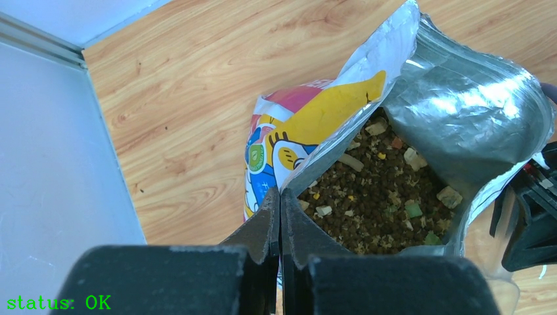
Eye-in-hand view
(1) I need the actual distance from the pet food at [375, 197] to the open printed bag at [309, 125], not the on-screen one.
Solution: Approximately 16.7 cm
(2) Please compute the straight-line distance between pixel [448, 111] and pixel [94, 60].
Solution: Approximately 58.1 cm
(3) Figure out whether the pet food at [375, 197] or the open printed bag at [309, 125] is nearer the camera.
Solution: The open printed bag
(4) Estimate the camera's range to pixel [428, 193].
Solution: Approximately 29.2 cm
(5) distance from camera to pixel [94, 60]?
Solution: Approximately 51.8 cm
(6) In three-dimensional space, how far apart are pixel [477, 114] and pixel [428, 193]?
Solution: Approximately 10.6 cm
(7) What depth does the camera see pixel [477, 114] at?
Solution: Approximately 21.1 cm
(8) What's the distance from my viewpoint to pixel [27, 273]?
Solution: Approximately 34.7 cm
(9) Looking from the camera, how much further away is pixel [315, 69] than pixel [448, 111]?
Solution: Approximately 21.6 cm
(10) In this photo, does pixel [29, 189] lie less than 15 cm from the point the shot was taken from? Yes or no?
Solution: No
